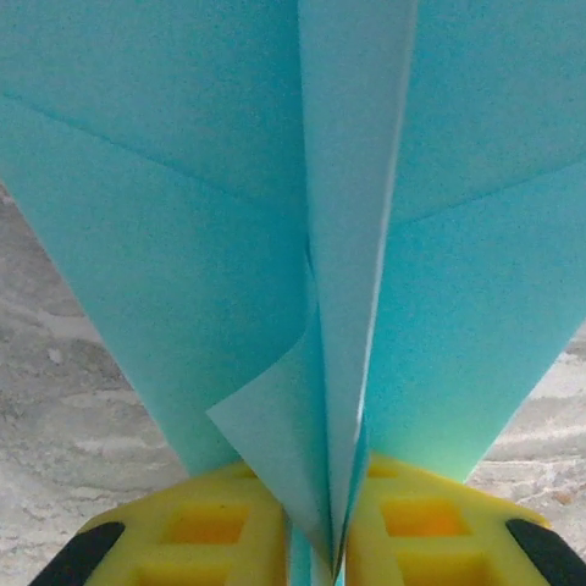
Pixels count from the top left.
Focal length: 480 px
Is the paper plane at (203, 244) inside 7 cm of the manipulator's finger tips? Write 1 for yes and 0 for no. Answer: 1
